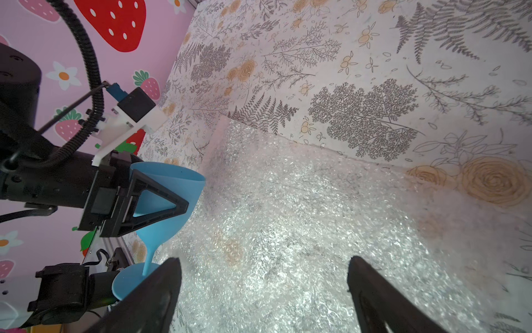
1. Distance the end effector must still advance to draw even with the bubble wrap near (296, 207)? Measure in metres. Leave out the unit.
0.132
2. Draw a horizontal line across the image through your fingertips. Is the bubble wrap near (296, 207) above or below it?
above
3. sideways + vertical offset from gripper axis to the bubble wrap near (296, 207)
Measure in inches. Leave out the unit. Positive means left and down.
[-1.7, 2.7]
